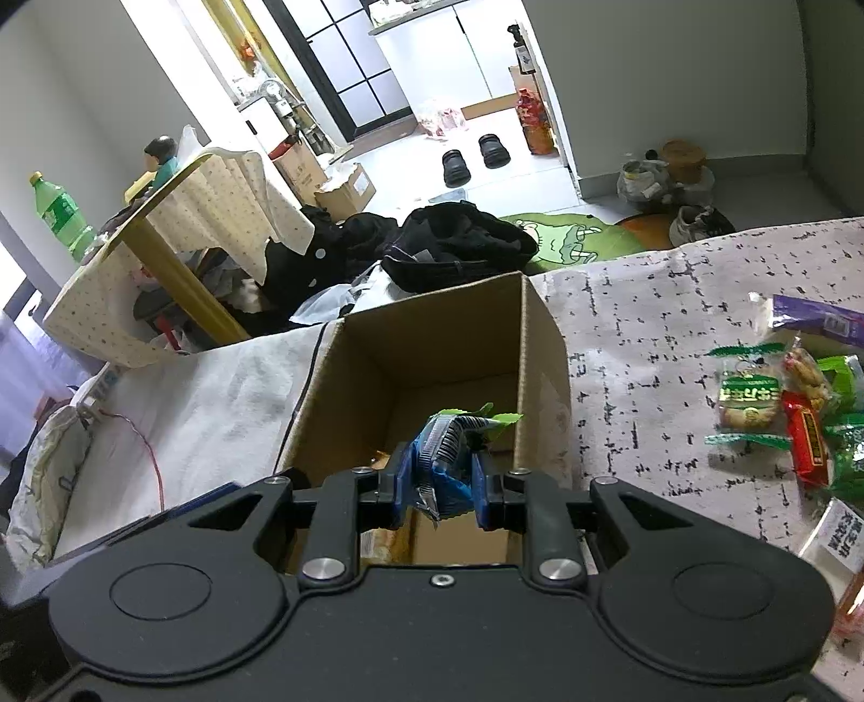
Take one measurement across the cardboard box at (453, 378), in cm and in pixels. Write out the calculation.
True size ~ 17.6 cm
Opposite edges: (311, 378), (568, 379)
Size in the image = sqrt((568 - 311)**2 + (379 - 378)**2) = 257 px
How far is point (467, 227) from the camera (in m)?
1.03
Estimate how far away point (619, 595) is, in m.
0.05
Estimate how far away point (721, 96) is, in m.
0.81
